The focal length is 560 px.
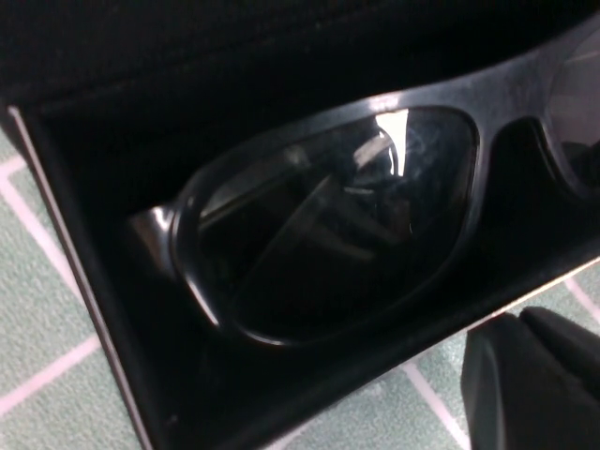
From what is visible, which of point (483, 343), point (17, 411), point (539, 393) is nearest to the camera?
point (539, 393)

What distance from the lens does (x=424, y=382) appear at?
0.153 meters

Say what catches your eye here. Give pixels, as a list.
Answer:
- glasses [328,225]

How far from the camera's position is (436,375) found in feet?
0.505

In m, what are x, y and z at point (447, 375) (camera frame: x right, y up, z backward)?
(0.041, -0.039, -0.155)

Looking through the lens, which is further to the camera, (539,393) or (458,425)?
(458,425)

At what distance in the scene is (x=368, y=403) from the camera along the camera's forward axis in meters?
0.149

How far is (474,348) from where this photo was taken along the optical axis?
0.105m

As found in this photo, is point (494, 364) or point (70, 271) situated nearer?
point (494, 364)

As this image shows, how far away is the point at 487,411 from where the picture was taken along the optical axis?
7.2cm

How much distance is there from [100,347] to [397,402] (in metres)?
0.077

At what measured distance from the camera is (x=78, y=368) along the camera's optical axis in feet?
0.419

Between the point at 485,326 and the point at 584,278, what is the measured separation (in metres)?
0.083

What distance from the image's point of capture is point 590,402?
7.5 centimetres

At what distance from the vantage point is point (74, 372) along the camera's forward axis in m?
0.127

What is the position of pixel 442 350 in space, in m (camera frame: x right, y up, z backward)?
(0.040, -0.032, -0.156)

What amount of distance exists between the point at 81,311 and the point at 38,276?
0.49 inches
